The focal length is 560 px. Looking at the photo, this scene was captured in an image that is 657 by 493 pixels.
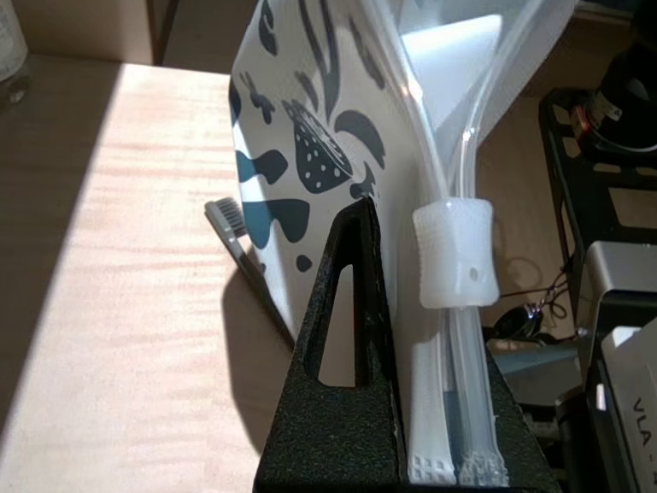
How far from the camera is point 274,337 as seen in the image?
0.856ft

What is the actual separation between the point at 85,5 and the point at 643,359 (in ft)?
1.445

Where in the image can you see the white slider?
(456,255)

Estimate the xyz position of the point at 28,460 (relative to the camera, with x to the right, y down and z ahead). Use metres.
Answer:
(-0.119, 0.085, 0.219)

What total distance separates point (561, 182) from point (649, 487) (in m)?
0.284

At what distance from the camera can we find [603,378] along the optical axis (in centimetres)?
44.5

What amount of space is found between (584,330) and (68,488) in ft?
1.378

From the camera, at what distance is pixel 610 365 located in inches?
17.22

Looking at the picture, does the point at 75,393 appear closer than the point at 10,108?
Yes

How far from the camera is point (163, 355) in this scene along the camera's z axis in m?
0.253

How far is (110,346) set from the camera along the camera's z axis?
9.95 inches

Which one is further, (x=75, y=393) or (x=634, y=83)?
(x=634, y=83)

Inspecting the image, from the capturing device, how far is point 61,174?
11.90 inches

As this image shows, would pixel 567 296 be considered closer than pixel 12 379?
No

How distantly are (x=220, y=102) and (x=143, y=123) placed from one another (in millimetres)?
49

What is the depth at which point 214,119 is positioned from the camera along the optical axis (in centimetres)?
34.1

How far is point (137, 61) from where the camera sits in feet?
1.165

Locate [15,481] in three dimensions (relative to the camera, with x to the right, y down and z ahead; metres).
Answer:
(-0.121, 0.091, 0.214)
